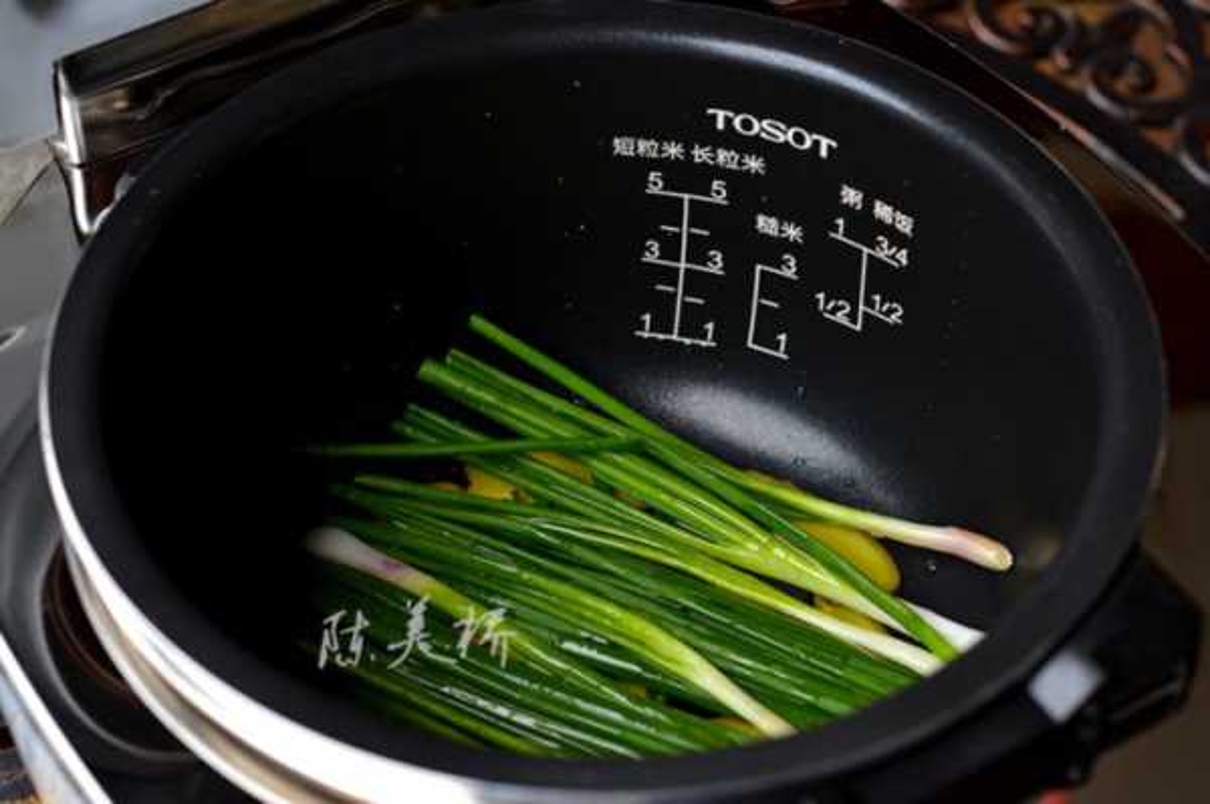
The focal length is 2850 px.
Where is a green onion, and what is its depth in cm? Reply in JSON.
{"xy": [476, 448], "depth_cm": 65.2}
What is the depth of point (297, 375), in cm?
65.6
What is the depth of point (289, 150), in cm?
63.3
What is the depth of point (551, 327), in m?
0.686
